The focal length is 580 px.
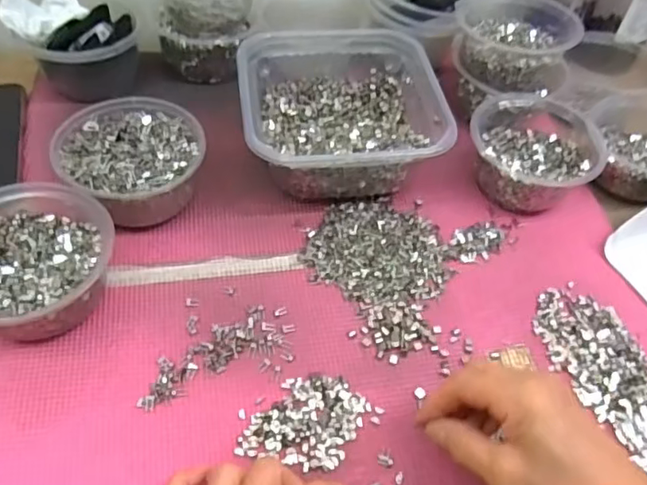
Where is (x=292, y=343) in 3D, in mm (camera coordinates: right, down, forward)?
(-23, 74, 424)

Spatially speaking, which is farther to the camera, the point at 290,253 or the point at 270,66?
the point at 270,66

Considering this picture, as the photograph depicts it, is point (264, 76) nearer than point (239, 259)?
No

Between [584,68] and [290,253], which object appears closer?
[290,253]

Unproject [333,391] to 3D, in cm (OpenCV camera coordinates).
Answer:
(0.7, 10.3, 39.9)

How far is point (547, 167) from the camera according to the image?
1.688 ft

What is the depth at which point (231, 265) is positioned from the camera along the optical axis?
1.531 feet

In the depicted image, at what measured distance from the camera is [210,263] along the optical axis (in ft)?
1.532

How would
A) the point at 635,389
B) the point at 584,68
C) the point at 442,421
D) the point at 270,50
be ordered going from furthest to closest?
1. the point at 584,68
2. the point at 270,50
3. the point at 635,389
4. the point at 442,421

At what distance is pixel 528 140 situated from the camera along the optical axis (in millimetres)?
544

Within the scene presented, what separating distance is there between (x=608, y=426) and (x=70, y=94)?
1.838ft

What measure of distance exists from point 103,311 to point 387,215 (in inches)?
9.37

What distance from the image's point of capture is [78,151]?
46.7 cm

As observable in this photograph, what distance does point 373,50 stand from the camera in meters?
0.558

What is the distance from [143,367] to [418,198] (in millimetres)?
272

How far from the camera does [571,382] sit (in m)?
0.414

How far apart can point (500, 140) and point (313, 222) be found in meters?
0.197

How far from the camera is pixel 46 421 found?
0.381 metres

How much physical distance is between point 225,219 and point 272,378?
15.4 centimetres

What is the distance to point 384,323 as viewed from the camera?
1.426 ft

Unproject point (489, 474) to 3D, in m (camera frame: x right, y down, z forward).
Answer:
(0.088, 0.123, 0.304)

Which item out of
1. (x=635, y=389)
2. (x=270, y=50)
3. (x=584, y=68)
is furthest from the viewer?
(x=584, y=68)

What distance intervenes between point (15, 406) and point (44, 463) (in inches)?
1.84
